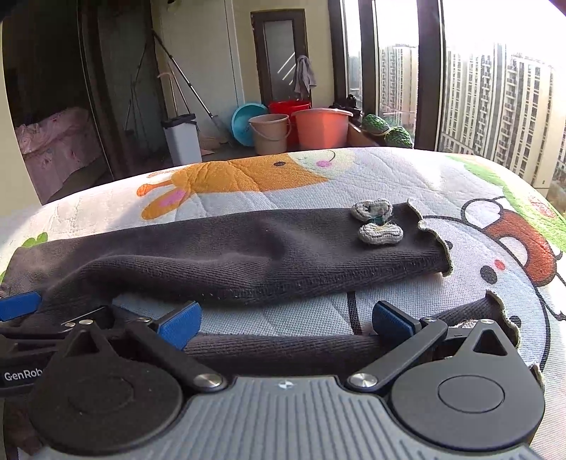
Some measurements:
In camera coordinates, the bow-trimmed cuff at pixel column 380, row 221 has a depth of 19.6 centimeters.
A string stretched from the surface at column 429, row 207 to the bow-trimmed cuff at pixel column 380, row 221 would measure 7.5 centimeters.
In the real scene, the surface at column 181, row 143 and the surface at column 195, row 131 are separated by 14.1 centimeters, point to point.
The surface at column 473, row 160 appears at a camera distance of 32.1 centimeters.
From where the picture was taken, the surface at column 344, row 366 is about 11.3 centimeters away.
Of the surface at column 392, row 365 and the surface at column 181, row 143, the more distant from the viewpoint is the surface at column 181, row 143.
